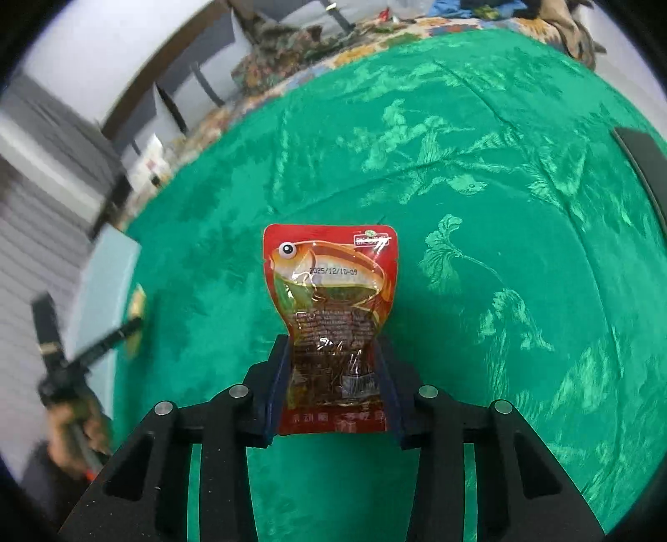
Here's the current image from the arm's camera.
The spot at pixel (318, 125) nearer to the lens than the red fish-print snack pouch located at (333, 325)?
no

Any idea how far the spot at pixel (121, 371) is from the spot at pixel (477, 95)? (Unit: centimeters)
64.6 cm

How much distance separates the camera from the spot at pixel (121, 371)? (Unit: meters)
0.314 m

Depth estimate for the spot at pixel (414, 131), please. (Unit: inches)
8.2 in

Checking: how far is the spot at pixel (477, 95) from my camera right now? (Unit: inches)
7.5 in

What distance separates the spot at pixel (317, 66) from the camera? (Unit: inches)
24.5 in

